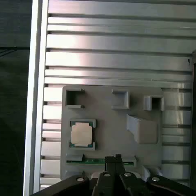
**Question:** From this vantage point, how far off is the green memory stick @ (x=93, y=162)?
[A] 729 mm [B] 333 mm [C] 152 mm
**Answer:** [B]

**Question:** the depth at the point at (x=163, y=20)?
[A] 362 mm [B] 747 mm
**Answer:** [A]

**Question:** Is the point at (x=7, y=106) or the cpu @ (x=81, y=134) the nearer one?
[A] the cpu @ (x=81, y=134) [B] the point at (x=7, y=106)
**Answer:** [A]

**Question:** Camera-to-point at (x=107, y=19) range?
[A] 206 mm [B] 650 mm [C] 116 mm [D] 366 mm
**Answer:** [D]

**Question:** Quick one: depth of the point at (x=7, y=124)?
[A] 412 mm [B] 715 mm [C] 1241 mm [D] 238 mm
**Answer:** [C]

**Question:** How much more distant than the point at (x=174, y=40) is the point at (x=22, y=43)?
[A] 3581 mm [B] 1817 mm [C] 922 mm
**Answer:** [C]

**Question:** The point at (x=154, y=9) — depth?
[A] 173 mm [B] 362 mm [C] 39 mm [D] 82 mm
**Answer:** [B]

